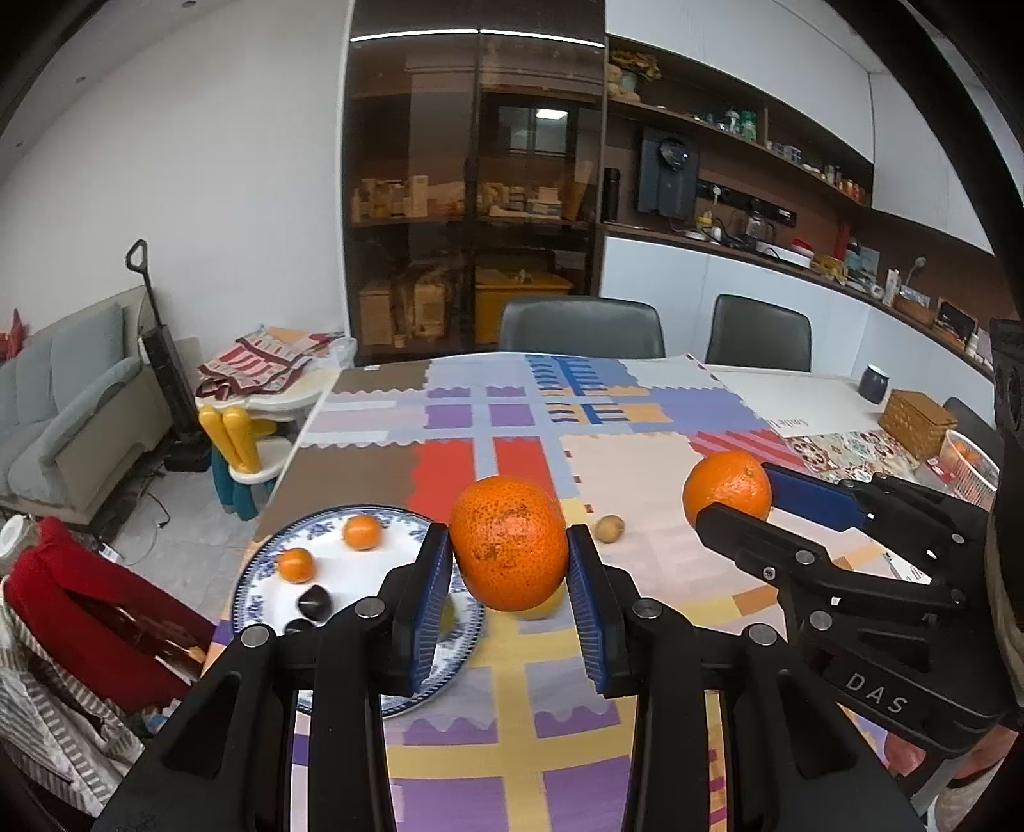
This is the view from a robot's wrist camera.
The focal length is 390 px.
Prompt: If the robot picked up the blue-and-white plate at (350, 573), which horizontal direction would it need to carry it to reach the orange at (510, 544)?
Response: Right

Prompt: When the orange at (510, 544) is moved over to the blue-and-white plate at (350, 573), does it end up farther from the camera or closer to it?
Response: Farther

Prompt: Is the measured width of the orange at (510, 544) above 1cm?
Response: Yes

